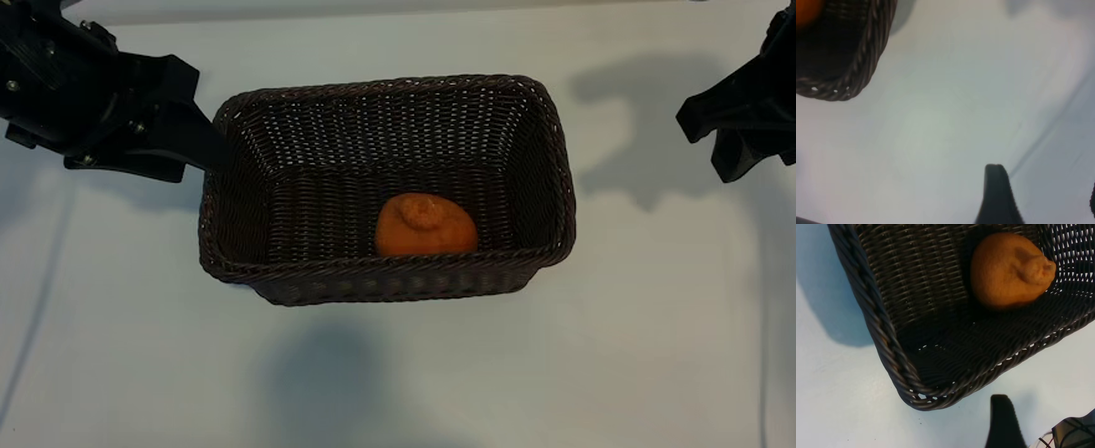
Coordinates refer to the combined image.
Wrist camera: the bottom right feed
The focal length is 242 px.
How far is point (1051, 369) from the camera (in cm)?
27.4
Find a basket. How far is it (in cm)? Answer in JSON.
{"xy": [865, 298], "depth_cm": 12.4}
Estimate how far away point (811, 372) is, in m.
0.154
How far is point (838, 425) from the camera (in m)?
0.169
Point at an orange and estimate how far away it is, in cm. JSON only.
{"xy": [1009, 271], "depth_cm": 17.9}
